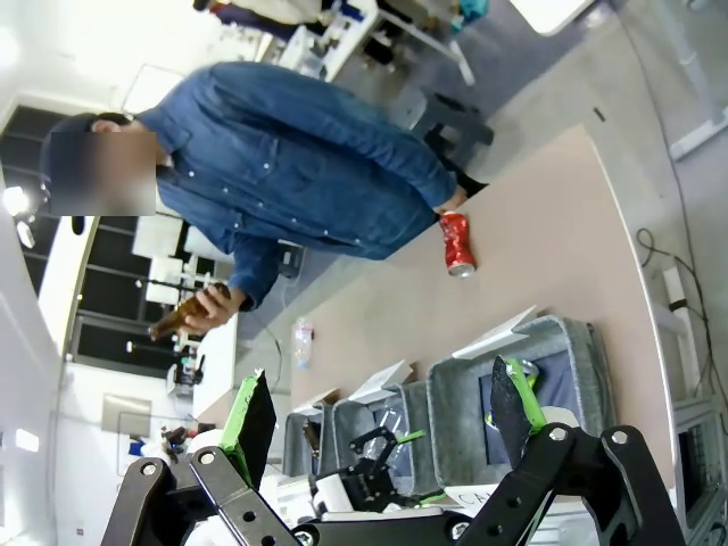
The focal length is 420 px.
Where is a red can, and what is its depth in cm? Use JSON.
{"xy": [458, 256], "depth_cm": 77.3}
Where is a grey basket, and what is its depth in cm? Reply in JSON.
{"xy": [453, 380], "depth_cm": 71.3}
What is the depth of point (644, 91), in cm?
123.5
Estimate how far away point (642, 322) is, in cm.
47.9
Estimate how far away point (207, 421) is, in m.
2.370
